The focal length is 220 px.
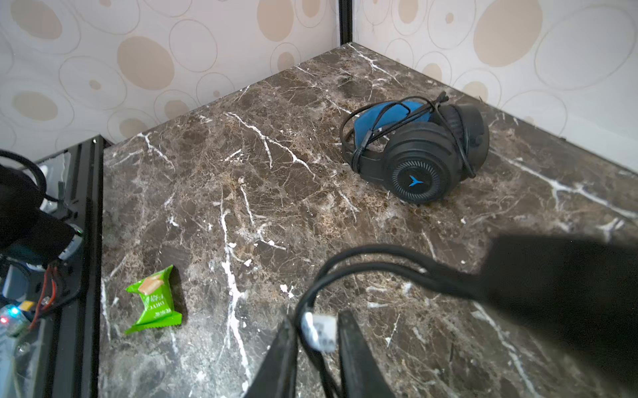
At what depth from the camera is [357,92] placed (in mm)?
514

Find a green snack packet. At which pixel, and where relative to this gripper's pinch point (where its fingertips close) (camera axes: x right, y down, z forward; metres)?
(155, 299), offset (-0.190, 0.063, 0.167)

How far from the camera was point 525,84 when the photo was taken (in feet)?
1.331

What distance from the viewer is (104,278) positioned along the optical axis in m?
0.319

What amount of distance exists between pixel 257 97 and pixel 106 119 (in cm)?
35.9

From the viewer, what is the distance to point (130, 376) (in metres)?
0.246

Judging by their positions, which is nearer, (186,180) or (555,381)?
(555,381)

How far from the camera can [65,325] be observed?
0.938 feet

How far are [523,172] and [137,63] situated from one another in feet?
2.542

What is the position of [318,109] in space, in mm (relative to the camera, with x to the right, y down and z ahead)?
(1, -178, 492)

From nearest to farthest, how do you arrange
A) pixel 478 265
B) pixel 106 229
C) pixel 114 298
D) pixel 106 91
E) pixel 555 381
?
pixel 555 381, pixel 478 265, pixel 114 298, pixel 106 229, pixel 106 91

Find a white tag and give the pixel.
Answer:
(319, 331)

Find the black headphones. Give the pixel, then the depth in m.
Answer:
(418, 152), 0.263 m

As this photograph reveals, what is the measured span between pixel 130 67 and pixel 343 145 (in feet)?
1.674

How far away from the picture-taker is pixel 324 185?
367mm

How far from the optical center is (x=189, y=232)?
1.134 feet

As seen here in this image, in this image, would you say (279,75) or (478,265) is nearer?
(478,265)

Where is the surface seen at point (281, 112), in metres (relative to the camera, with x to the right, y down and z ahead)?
(-0.083, -0.176, 0.505)

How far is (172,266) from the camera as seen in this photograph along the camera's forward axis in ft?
1.019

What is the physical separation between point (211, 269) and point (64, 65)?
51.5cm
